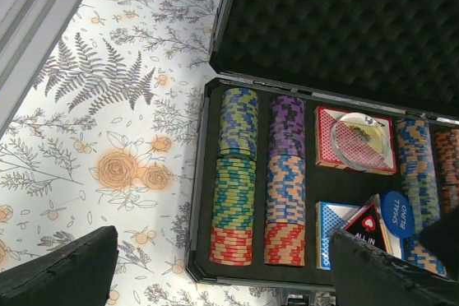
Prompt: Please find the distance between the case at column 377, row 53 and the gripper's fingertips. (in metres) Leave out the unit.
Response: 0.315

